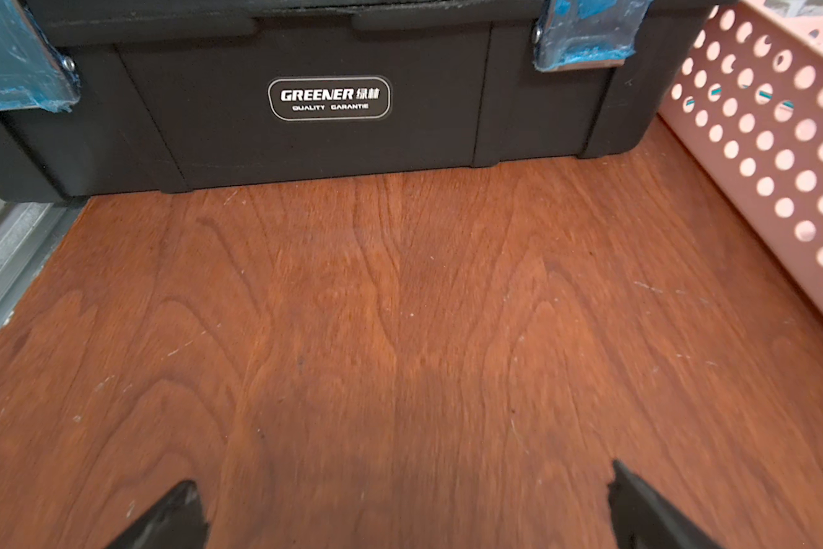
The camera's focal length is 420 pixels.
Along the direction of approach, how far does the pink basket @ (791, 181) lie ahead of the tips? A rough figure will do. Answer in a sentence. The approach-axis offset between the TCP and the pink basket @ (791, 181) is 5 in.
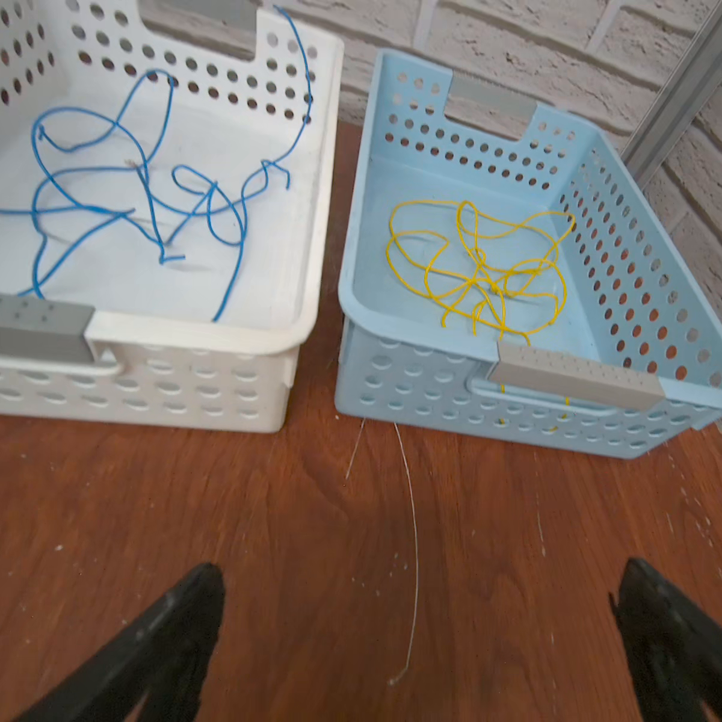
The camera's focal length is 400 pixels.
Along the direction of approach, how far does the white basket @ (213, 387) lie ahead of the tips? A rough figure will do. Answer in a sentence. The approach-axis offset between the TCP and the white basket @ (213, 387) is 3 in.
